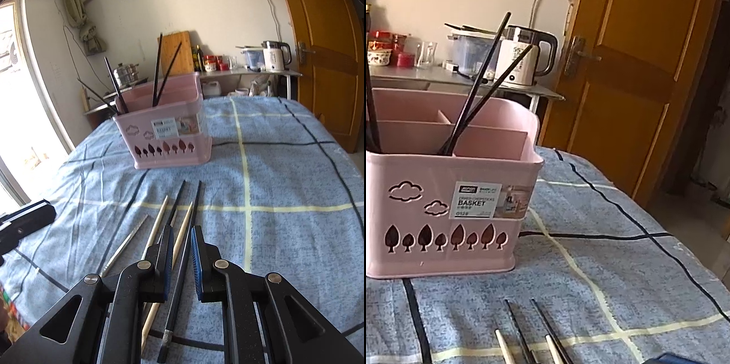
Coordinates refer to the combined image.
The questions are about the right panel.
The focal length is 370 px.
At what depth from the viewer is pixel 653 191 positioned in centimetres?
209.8

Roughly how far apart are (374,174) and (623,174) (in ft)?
5.773

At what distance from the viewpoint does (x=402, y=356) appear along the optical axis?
210 mm

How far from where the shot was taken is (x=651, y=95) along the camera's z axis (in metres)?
1.773

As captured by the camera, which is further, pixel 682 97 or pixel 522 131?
pixel 682 97

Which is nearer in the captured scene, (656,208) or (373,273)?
(373,273)

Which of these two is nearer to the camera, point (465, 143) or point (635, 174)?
point (465, 143)

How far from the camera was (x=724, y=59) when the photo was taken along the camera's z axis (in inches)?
118.46

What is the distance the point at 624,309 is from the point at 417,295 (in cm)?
18.8

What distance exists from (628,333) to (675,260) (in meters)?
0.178

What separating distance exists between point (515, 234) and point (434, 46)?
1377 mm

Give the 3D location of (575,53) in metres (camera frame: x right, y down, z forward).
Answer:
(0.131, -0.551, 1.506)

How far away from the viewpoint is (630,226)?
20.08 inches

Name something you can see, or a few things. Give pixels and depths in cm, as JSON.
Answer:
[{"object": "pink basket", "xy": [448, 213], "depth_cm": 28.8}]

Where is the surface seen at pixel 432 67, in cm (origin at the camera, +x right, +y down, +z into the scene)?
(-47.6, -52.4, 152.7)

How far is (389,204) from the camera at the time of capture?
261mm

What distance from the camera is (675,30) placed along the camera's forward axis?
1.658m

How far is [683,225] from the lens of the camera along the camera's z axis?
8.926 feet
